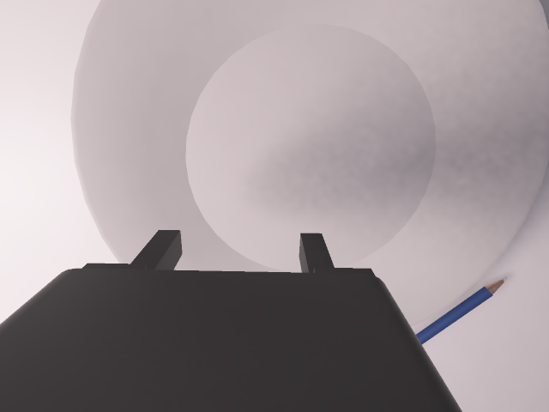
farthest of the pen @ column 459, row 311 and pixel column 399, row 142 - the pen @ column 459, row 311
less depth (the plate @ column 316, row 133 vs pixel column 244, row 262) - the plate @ column 316, row 133
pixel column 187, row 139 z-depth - 17.6 cm
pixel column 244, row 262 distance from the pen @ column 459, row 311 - 15.8 cm
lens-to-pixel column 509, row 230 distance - 18.3 cm
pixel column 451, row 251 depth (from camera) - 19.4 cm
